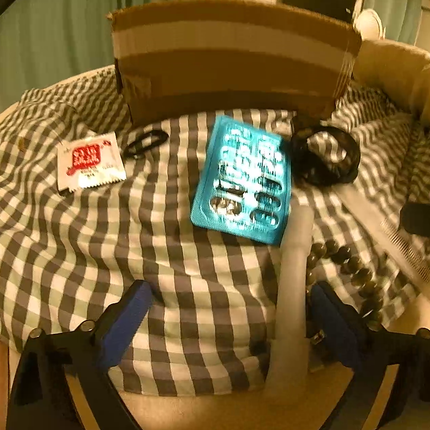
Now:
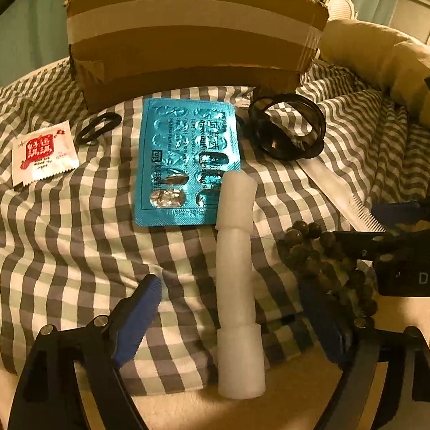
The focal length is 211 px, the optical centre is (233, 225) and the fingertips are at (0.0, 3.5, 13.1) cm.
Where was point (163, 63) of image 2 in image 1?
[207, 84]
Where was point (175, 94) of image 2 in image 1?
[220, 114]
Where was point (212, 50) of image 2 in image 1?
[254, 74]
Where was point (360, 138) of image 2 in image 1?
[391, 164]
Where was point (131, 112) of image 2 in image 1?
[178, 131]
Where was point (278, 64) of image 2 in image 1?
[316, 89]
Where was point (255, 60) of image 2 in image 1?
[294, 86]
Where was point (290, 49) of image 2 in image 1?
[327, 76]
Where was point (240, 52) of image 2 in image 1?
[280, 77]
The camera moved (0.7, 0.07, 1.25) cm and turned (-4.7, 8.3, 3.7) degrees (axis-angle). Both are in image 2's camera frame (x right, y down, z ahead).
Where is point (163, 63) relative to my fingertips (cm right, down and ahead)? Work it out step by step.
Match in image 1: (207, 84)
Lens distortion: too large to triangulate
Estimated depth ~ 15.0 cm
Right of the camera ~ -6.7 cm
Down from the camera ~ -15.6 cm
Offset = (right, down, depth) - fingertips = (-6.7, -15.6, 15.0) - (0.0, 3.5, 13.1) = (-6.7, -19.1, 1.9) cm
Is that point where the fingertips would close? no
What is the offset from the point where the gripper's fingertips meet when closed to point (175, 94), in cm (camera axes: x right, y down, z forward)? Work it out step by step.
Match in image 1: (220, 114)
Lens distortion: too large to triangulate
Estimated depth ~ 17.5 cm
Right of the camera ~ -5.8 cm
Down from the camera ~ -13.0 cm
Offset = (right, down, depth) - fingertips = (-5.8, -13.0, 17.5) - (0.0, 3.5, 13.1) = (-5.8, -16.5, 4.4) cm
Is that point where the fingertips would close? no
